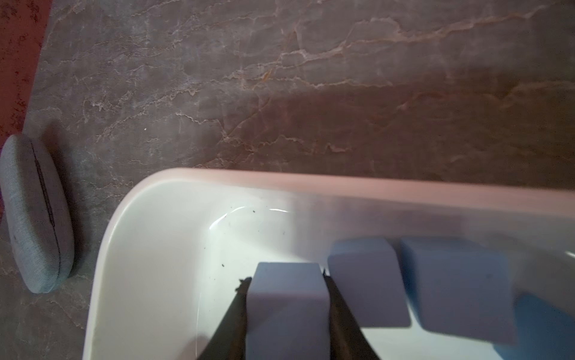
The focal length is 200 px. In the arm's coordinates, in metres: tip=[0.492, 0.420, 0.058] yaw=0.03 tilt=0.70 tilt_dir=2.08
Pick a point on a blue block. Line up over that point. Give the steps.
Blue block: at (287, 307)
Going straight down, the gripper lands at: (285, 291)
Offset right in the picture ~ 0.009 m
Offset up in the picture ~ 0.004 m
Picture right, in the arm's axes = (cos(yaw), sin(yaw)) = (cos(0.03), sin(0.03)) = (1.000, 0.030)
Picture up, in the arm's axes = (-sin(yaw), cos(yaw)) = (-0.030, 1.000)
Move = offset right * picture right + offset up * picture up = 0.009 * (1.000, 0.030) + 0.004 * (-0.030, 1.000) = (0.009, 0.004) m
Target = tip + move = (0.492, 0.420) + (0.009, 0.004) = (0.501, 0.424) m
Length of the move = sqrt(0.009**2 + 0.004**2) = 0.010 m
Lined up to begin with (within 0.02 m)? 0.010 < 0.02, so yes
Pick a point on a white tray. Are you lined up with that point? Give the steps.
White tray: at (218, 179)
Going straight down, the gripper lands at: (285, 291)
Offset right in the picture ~ -0.017 m
Offset up in the picture ~ 0.047 m
Picture right, in the arm's axes = (cos(yaw), sin(yaw)) = (cos(0.03), sin(0.03)) = (1.000, 0.030)
Picture up, in the arm's axes = (-sin(yaw), cos(yaw)) = (-0.030, 1.000)
Move = offset right * picture right + offset up * picture up = -0.017 * (1.000, 0.030) + 0.047 * (-0.030, 1.000) = (-0.018, 0.046) m
Target = tip + move = (0.492, 0.420) + (-0.018, 0.046) = (0.474, 0.466) m
Length of the move = sqrt((-0.018)**2 + 0.046**2) = 0.049 m
Lined up (within 0.02 m)? 0.049 >= 0.02, so no
